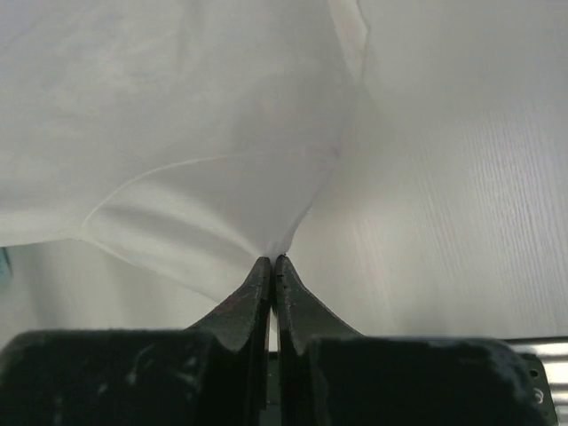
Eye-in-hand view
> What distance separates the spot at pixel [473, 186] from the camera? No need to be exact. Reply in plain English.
Maybe 32 centimetres.
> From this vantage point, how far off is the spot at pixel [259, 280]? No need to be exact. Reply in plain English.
Maybe 11 centimetres.
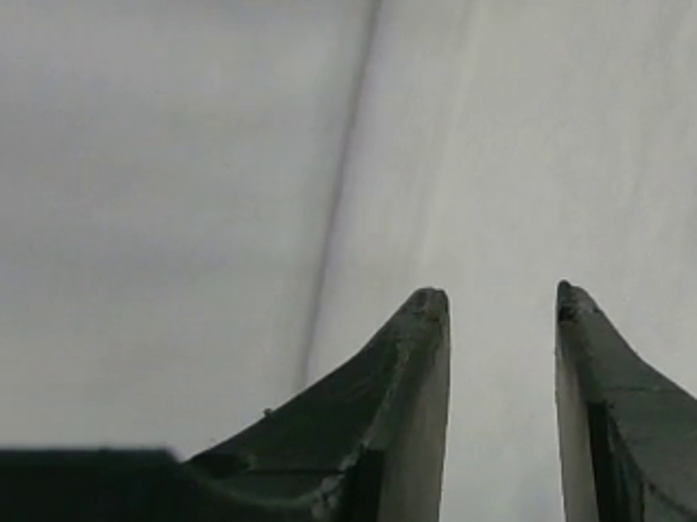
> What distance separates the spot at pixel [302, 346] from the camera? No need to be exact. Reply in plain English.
Maybe 25 centimetres.
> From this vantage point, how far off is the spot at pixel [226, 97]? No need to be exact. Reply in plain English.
Maybe 22 centimetres.
